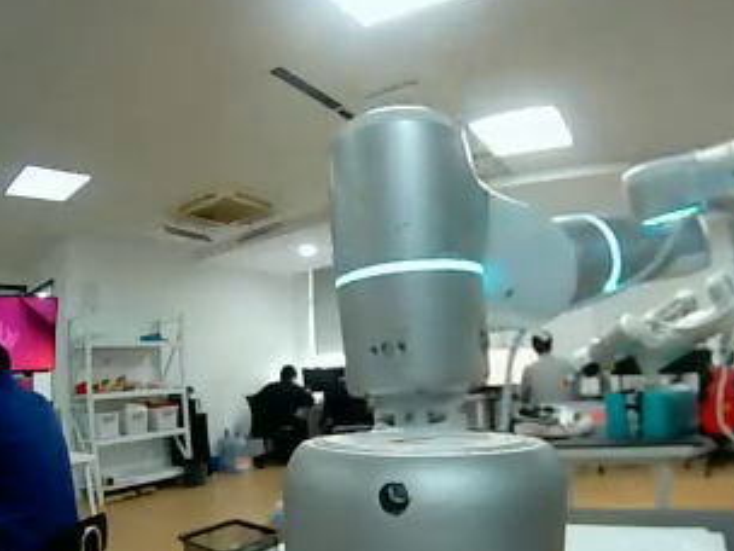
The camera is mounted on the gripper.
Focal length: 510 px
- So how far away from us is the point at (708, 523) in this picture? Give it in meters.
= 0.549
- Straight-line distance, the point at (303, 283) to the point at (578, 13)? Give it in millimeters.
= 4941
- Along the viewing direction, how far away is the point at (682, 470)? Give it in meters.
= 3.546
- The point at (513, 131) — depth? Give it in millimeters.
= 3338
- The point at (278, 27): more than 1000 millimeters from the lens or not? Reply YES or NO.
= YES
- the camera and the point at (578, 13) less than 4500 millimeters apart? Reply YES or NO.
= YES
